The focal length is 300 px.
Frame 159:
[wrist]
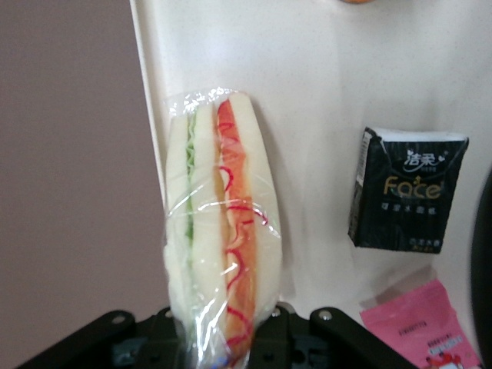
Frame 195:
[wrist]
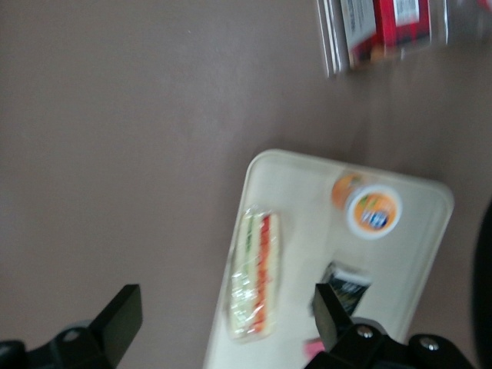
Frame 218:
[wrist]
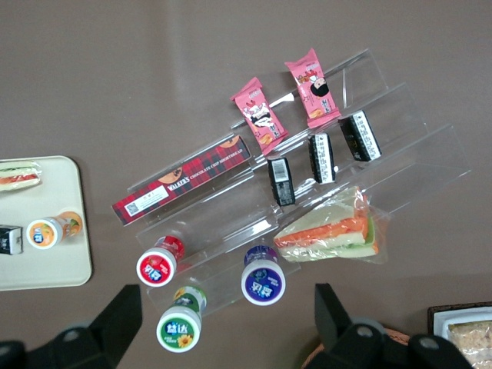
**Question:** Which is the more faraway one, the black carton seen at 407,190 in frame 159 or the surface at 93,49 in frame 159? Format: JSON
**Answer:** {"answer": "surface at 93,49 in frame 159"}

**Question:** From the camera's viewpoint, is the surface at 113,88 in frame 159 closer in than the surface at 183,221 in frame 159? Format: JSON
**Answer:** {"answer": false}

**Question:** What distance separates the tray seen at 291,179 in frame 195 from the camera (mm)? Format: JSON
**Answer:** {"answer_mm": 376}

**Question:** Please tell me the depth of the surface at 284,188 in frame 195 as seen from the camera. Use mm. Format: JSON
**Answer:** {"answer_mm": 380}

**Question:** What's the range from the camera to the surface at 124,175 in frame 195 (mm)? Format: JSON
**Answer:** {"answer_mm": 382}

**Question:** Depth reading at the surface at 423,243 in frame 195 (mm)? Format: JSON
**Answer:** {"answer_mm": 390}

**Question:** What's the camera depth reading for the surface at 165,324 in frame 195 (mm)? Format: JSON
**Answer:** {"answer_mm": 431}

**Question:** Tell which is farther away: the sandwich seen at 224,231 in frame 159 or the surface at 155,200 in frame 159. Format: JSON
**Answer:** {"answer": "surface at 155,200 in frame 159"}

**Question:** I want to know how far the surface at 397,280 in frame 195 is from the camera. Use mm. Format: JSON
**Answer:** {"answer_mm": 404}

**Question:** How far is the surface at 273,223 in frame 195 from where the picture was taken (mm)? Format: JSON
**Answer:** {"answer_mm": 381}

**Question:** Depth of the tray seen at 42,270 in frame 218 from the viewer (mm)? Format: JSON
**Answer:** {"answer_mm": 603}

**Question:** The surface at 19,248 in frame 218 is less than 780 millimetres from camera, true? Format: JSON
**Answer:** {"answer": true}

